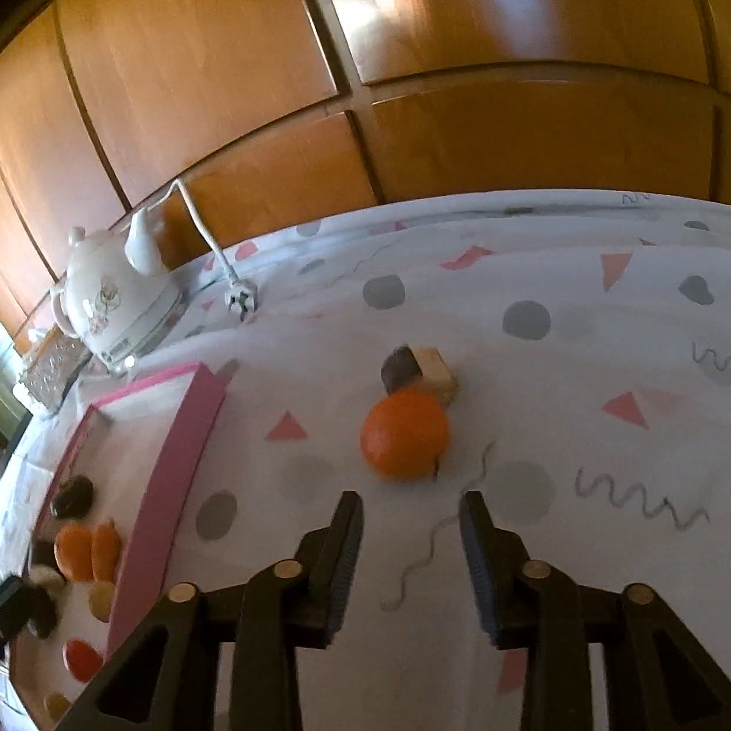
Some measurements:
Query: From the camera's own point of view, is the pink-rimmed tray at (138,441) toward its left or right?
Result: left
Query: If you guide a person facing the camera toward the pink-rimmed tray at (138,441) by clock directions, with 12 straight ahead, is it closer to 9 o'clock or 3 o'clock?
Result: 3 o'clock
